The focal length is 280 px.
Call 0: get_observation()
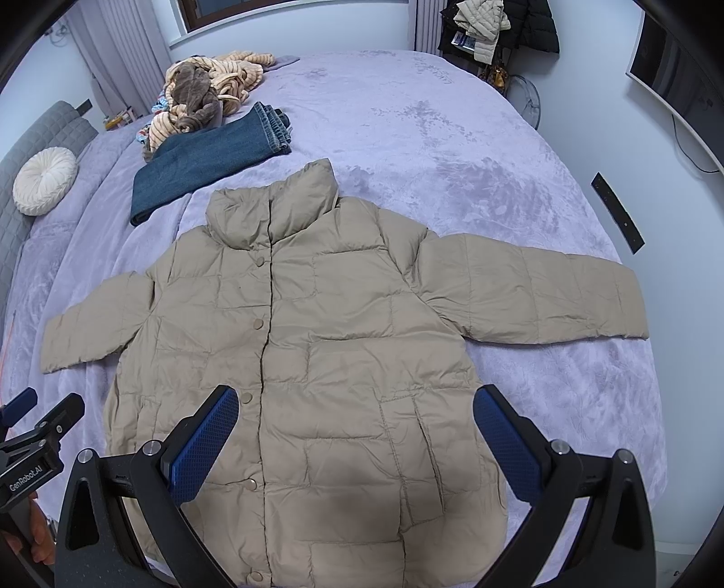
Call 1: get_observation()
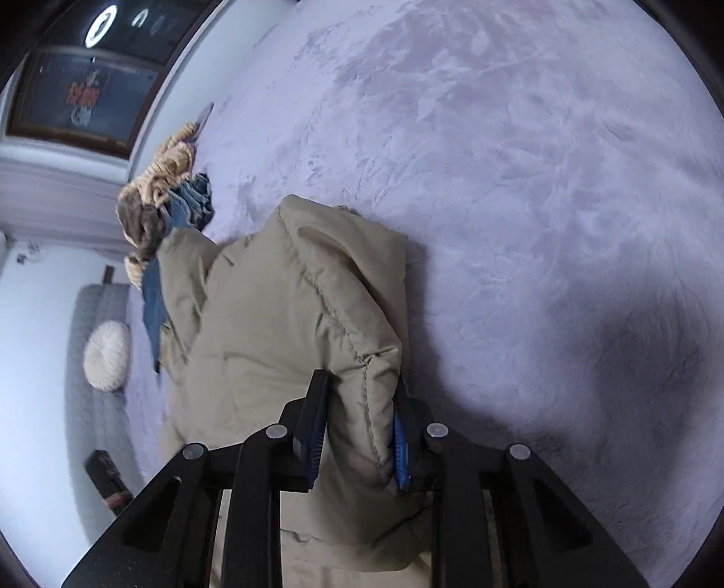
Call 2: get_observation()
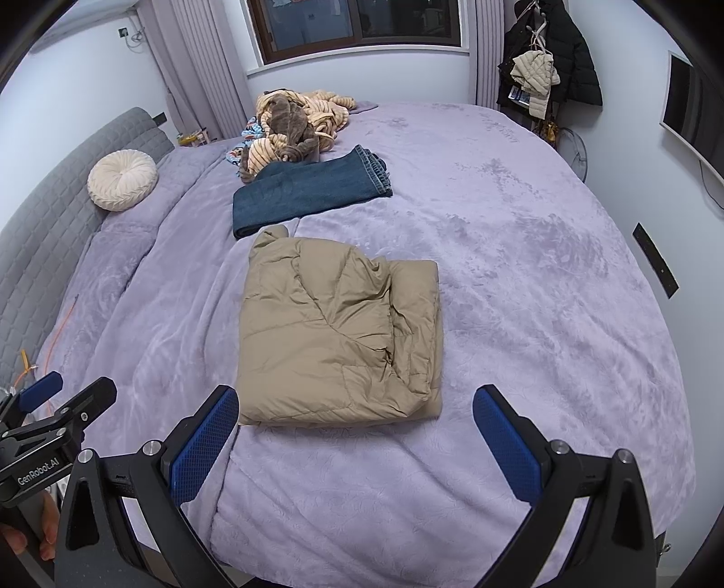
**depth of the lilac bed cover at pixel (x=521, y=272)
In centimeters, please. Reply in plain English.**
The depth is 47.4 centimetres.

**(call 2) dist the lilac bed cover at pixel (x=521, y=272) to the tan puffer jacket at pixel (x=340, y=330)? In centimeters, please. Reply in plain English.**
~37.9 centimetres

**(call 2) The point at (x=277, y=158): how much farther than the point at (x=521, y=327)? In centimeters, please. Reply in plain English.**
I'd say 33.6 centimetres.

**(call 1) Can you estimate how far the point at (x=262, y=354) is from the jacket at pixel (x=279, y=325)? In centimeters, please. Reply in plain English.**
About 1.9 centimetres apart.

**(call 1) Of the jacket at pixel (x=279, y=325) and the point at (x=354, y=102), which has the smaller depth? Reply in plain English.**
The jacket at pixel (x=279, y=325) sits closer.

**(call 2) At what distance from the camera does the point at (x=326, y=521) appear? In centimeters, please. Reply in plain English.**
The point at (x=326, y=521) sits about 28.9 centimetres away.

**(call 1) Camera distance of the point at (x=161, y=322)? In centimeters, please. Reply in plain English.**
About 52.0 centimetres from the camera.

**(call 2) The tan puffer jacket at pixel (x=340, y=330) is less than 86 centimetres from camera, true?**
Yes

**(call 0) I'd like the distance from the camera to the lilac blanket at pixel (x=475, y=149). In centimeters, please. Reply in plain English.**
Roughly 50.4 centimetres.

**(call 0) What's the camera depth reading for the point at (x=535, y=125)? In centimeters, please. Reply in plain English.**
I'd estimate 116.6 centimetres.

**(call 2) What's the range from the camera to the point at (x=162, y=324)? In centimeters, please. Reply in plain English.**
The point at (x=162, y=324) sits about 52.0 centimetres away.

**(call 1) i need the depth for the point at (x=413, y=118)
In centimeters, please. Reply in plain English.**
Somewhere near 14.1 centimetres.

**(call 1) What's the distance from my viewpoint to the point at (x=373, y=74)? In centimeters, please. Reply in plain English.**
Close to 17.2 centimetres.

